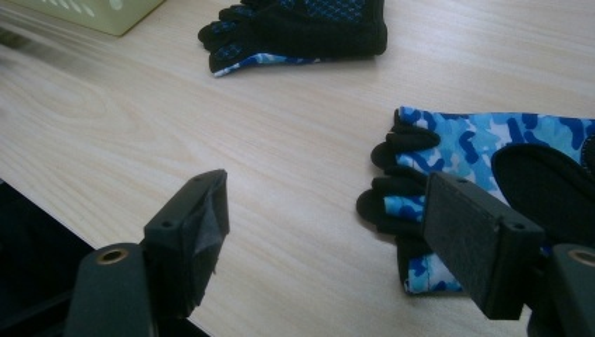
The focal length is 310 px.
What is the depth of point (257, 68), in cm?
20.3
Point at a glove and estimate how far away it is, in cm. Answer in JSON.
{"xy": [289, 31], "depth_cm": 19.0}
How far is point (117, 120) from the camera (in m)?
0.192
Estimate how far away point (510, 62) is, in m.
0.182
